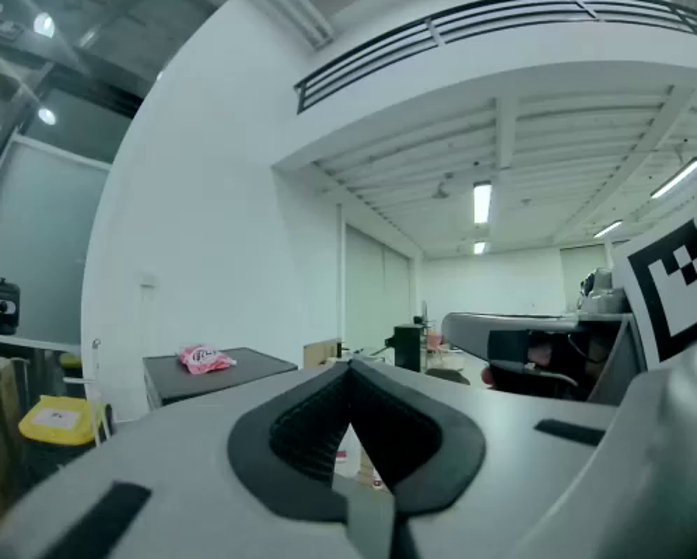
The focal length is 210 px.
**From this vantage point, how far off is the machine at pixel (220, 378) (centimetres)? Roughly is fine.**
71

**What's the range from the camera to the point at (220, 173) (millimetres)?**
1332

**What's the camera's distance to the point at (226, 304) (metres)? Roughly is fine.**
1.41

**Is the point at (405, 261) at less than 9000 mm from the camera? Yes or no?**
Yes.

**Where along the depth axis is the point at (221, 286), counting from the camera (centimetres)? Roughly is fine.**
138

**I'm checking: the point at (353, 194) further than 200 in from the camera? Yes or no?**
No.

